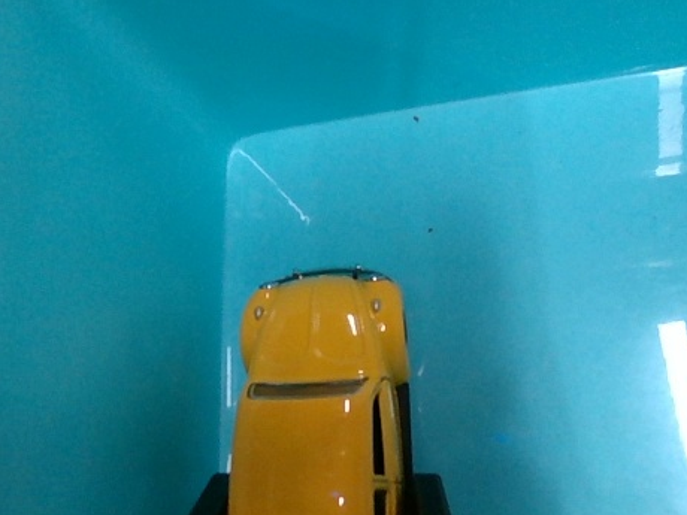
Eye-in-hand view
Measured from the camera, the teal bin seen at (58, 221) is 14.5 cm away.
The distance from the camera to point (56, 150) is 14.8 cm.
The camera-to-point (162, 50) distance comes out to 17.5 cm.
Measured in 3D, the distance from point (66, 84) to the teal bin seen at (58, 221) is 3.7 cm.
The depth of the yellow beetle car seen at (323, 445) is 12.8 cm.
